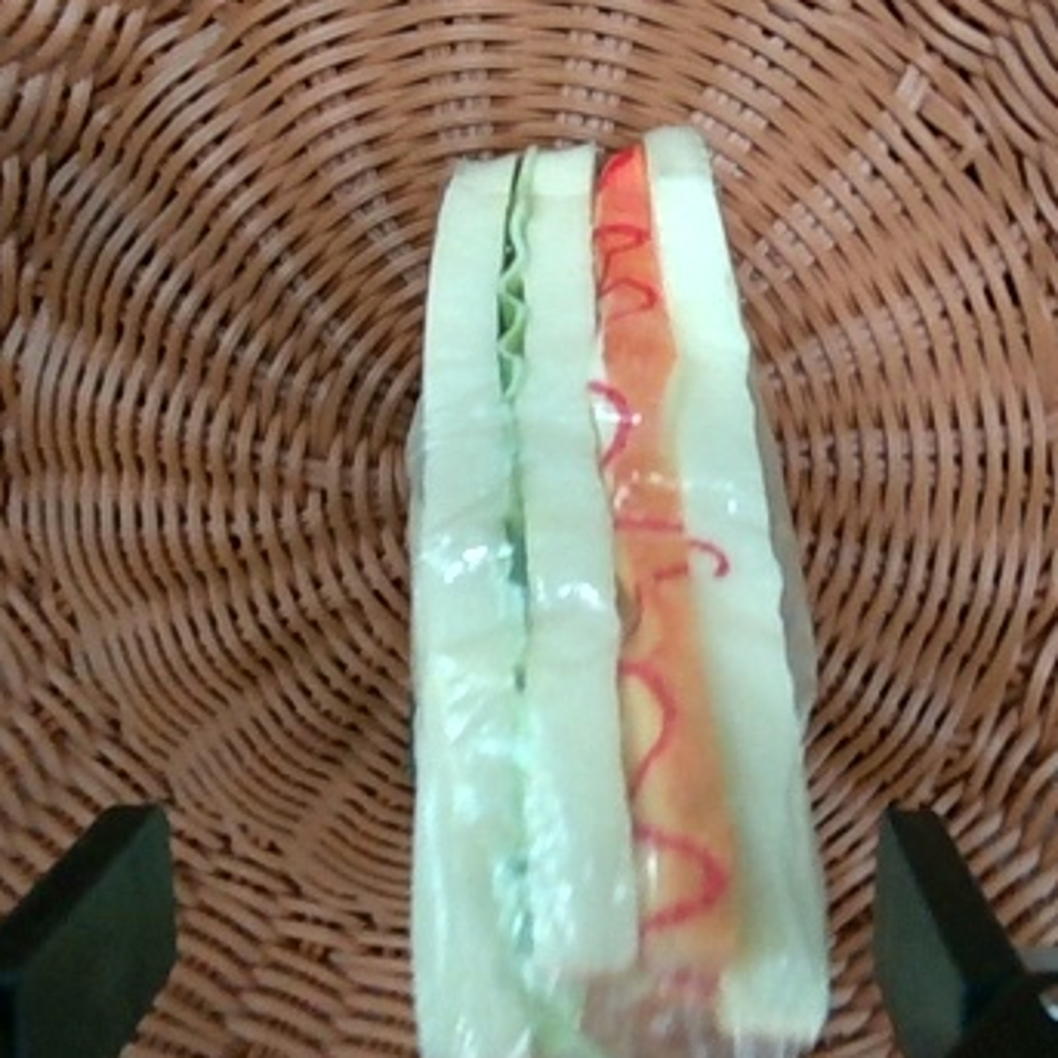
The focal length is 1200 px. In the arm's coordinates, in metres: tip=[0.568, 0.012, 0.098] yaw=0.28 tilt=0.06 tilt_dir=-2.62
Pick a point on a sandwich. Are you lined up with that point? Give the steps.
Sandwich: at (599, 677)
Where the gripper would land: (533, 828)
Gap right in the picture ≈ 0.010 m
Gap up in the picture ≈ 0.023 m
Picture right, in the arm's axes = (cos(yaw), sin(yaw)) = (cos(0.28), sin(0.28)) = (0.961, 0.276)
Picture up, in the arm's axes = (-sin(yaw), cos(yaw)) = (-0.276, 0.961)
Move = gap right × picture right + gap up × picture up = 0.010 × (0.961, 0.276) + 0.023 × (-0.276, 0.961) = (0.003, 0.025) m
Goal = tip + move = (0.568, 0.012) + (0.003, 0.025) = (0.571, 0.037) m
Length of the move = √(0.003² + 0.025²) = 0.025 m
Lined up (within 0.02 m)? 0.025 ≥ 0.02, so no
